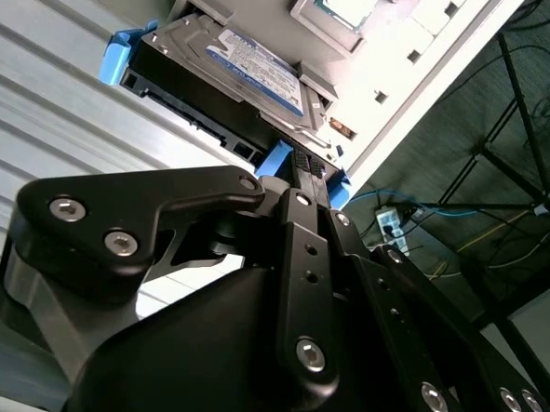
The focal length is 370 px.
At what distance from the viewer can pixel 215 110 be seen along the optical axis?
15.6cm

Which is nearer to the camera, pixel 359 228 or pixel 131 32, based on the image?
pixel 131 32

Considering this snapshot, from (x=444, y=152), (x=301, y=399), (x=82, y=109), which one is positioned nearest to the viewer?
(x=301, y=399)

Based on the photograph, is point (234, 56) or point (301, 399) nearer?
point (301, 399)

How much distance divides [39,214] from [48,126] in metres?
0.30

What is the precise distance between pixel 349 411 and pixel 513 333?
4.269 feet

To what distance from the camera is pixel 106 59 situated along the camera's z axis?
135 mm

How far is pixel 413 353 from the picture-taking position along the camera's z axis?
0.247 feet

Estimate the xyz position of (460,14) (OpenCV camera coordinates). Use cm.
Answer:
(14.0, -14.5, 27.3)

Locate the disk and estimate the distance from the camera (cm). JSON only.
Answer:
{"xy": [246, 60], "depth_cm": 20.6}

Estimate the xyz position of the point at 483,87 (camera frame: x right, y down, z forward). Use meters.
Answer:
(0.637, -0.361, 1.106)

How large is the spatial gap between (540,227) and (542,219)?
36mm

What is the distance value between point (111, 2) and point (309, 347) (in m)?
0.29

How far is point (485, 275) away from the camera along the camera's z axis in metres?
1.46

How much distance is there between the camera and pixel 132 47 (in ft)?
0.47

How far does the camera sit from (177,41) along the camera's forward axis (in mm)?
159

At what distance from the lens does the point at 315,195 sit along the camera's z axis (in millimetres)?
143

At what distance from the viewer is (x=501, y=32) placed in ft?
3.36
